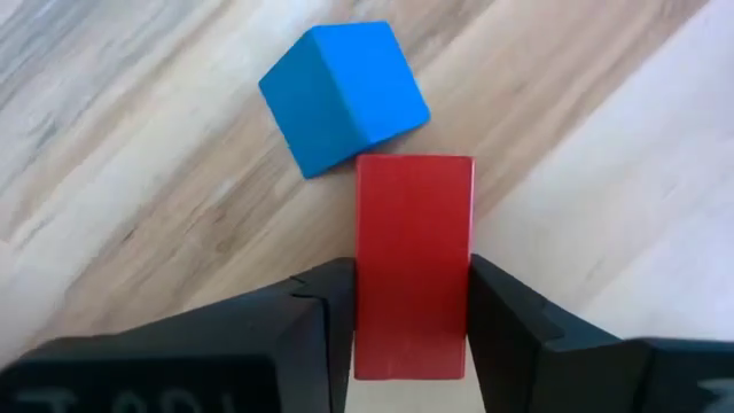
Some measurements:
[request] If you measured straight from the surface at x=298, y=246 to the blue cube seen at x=343, y=98 with a ruler, what would you get (metres)? Roughly is fine.
[reply] 0.04
[request] depth of the red bar block seen at x=414, y=230
In metres, please. Roughly is fine.
[reply] 0.09
[request] which one is more distant the blue cube seen at x=343, y=98 or the surface at x=662, y=367
[reply] blue cube seen at x=343, y=98
[request] Give an estimate of the distance between the red bar block seen at x=414, y=230 and the surface at x=662, y=367. In metres, please. Roughly is fine.
[reply] 0.06
[request] Is the surface at x=216, y=102 less than 0.2 m from the camera?
[reply] Yes.
